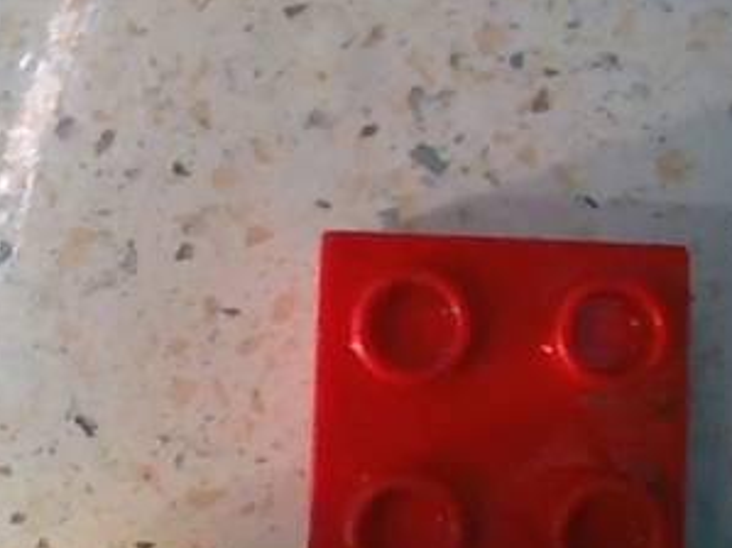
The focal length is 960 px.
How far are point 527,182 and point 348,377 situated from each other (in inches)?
1.28

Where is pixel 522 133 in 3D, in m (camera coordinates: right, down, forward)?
(0.016, -0.015, 0.100)

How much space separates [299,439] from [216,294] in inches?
0.66

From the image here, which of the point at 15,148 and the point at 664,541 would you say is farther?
the point at 15,148

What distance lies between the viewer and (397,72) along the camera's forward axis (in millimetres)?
100

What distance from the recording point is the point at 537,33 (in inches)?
3.95

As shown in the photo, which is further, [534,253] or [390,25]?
[390,25]

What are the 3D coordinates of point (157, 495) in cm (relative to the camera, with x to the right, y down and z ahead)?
(-2.1, 2.2, 9.7)

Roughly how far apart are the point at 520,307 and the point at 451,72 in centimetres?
3.2

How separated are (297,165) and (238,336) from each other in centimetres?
1.8

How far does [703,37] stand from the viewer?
0.101 m

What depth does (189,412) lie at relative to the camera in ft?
0.319

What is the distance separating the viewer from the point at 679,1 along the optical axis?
0.101 meters

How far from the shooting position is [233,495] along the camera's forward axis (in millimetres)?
97

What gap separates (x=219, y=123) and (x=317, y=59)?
0.040ft

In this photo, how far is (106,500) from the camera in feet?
0.317

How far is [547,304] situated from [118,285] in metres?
0.044

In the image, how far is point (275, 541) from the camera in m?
0.097

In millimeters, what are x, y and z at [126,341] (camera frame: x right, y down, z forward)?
(-24, 7, 98)

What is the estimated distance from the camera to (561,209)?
3.90 inches

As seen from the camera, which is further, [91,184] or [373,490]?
[91,184]
